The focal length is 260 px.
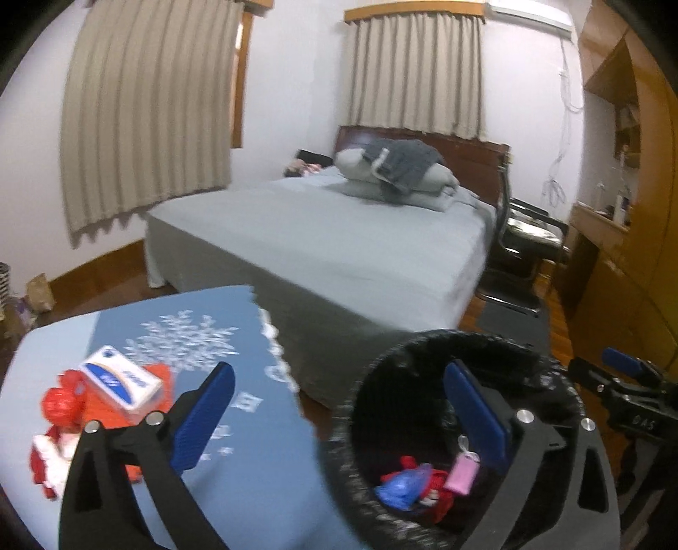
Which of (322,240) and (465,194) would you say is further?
(465,194)

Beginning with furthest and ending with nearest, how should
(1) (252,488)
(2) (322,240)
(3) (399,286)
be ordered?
(2) (322,240) → (3) (399,286) → (1) (252,488)

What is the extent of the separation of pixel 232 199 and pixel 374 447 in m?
1.438

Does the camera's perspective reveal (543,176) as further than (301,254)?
Yes

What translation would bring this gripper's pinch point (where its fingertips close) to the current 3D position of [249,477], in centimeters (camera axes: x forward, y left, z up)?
(5.5, 8.3, -14.2)

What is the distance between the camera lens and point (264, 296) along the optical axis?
736mm

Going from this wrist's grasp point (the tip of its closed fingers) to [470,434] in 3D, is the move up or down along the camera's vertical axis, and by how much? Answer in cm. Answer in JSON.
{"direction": "down", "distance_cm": 1.9}

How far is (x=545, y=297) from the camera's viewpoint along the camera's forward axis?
1.483 metres

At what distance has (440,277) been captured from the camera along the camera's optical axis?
0.653 m

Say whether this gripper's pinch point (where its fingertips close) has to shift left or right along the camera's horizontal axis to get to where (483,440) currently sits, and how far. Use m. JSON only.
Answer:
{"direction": "right", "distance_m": 0.049}

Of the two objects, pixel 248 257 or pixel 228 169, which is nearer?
pixel 248 257

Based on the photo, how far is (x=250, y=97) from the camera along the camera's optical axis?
76.97 inches

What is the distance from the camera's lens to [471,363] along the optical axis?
35.9 cm

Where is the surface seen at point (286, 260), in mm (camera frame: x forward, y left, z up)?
(718, 148, 78)

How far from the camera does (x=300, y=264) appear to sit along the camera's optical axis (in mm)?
700

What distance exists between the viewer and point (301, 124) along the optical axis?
261.3 centimetres

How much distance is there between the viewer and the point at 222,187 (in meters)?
2.094

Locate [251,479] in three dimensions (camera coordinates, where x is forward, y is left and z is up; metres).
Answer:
(0.184, 0.082, -0.179)

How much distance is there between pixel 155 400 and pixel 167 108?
2.206 m

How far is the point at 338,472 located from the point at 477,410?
167mm

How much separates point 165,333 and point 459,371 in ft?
1.329

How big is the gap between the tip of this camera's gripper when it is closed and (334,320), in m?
0.468

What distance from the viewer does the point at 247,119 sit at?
2063mm

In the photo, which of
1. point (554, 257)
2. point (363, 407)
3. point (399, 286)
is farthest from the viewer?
point (554, 257)

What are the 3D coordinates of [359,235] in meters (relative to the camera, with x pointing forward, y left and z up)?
(0.897, -0.073, 0.185)

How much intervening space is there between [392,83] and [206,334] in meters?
2.730

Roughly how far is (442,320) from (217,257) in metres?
0.747
